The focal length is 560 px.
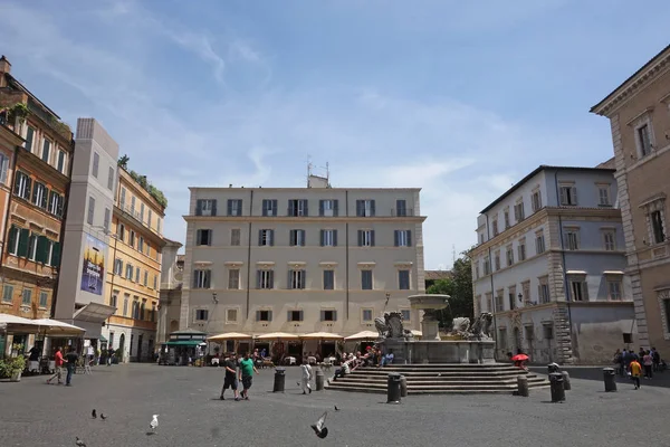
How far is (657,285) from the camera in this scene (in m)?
26.7

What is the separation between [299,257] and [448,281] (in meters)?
30.3

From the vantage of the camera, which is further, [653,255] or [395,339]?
[653,255]

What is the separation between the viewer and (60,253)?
3434 centimetres

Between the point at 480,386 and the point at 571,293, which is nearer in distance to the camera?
the point at 480,386

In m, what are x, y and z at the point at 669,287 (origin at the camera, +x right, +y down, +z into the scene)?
(15.44, 2.97, 25.78)

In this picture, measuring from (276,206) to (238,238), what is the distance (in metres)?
4.30

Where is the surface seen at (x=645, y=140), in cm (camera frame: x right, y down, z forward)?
(1595, -427, 2862)

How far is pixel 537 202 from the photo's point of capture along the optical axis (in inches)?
1661

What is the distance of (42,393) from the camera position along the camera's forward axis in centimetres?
1811

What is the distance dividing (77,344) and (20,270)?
7.50m

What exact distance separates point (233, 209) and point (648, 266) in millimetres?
32288

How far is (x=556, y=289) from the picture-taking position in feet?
127

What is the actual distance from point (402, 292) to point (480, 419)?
34.1 meters

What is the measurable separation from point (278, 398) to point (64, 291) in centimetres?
2173

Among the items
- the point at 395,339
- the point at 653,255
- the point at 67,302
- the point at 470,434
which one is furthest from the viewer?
the point at 67,302

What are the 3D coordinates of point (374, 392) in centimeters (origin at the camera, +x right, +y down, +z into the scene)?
(137, 585, 1930)

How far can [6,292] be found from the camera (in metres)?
28.7

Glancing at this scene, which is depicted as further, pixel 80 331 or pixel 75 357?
pixel 80 331

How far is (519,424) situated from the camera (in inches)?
466

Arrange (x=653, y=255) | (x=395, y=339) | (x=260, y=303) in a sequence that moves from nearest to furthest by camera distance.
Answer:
(x=395, y=339), (x=653, y=255), (x=260, y=303)

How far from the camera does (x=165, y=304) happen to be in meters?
52.2

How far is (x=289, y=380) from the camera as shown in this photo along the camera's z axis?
26.1 metres
